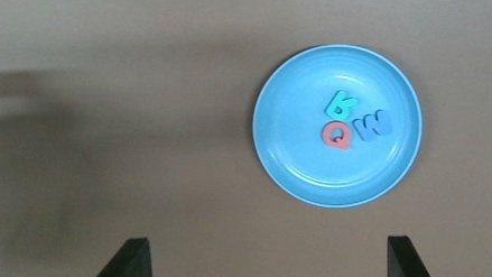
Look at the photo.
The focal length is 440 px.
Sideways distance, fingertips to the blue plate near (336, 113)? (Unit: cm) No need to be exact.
Right: 6 cm

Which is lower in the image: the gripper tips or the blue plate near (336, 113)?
The gripper tips

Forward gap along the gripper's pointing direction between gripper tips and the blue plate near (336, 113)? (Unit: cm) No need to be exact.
36 cm

